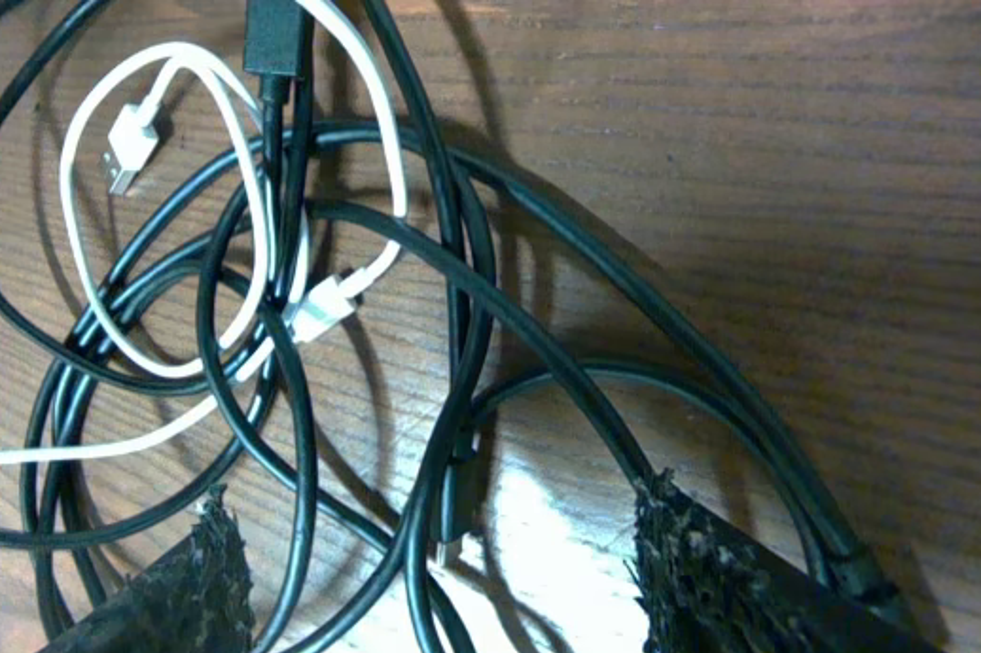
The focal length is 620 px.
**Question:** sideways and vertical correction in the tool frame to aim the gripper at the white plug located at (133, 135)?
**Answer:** 87 mm to the left / 51 mm up.

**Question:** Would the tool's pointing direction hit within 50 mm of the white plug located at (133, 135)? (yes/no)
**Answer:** No.

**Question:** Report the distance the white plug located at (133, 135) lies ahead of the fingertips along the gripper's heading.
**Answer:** 119 mm.

